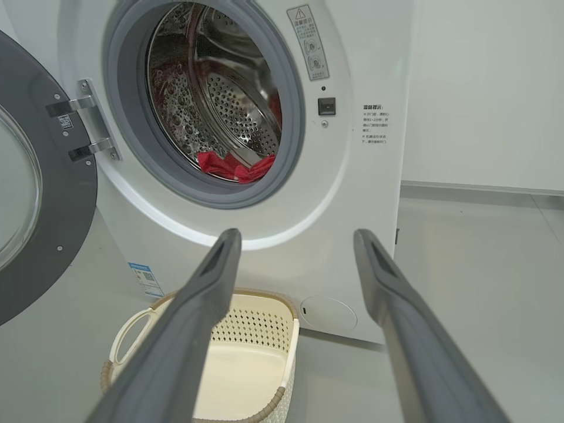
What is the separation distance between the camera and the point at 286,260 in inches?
19.46

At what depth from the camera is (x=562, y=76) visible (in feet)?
2.286

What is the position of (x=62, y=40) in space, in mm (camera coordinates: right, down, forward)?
(-330, -258, 437)

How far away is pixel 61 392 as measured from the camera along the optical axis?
1.760 feet

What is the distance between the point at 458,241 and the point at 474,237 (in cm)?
5.1

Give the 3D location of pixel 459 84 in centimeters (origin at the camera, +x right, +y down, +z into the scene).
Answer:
(48.3, -34.7, 78.5)

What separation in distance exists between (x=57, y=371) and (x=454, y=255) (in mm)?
998

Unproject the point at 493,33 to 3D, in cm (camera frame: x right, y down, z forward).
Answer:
(52.3, -44.0, 70.6)

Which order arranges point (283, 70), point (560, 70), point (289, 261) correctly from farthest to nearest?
1. point (560, 70)
2. point (289, 261)
3. point (283, 70)

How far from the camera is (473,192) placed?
103.6 cm

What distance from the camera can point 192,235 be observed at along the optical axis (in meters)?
0.546

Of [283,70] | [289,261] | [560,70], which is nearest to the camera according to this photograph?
[283,70]

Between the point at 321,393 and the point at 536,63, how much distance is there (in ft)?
3.035

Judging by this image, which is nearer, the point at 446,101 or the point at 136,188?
the point at 136,188

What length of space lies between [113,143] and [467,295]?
2.616 ft

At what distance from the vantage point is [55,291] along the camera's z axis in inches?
32.32

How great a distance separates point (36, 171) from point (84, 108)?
128 millimetres

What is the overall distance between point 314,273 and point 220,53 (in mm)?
617

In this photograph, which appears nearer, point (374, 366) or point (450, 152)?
point (374, 366)

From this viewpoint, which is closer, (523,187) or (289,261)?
(289,261)

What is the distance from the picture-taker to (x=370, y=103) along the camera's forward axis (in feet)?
1.092

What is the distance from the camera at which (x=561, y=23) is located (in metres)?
0.651

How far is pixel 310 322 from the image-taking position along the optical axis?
0.564 metres
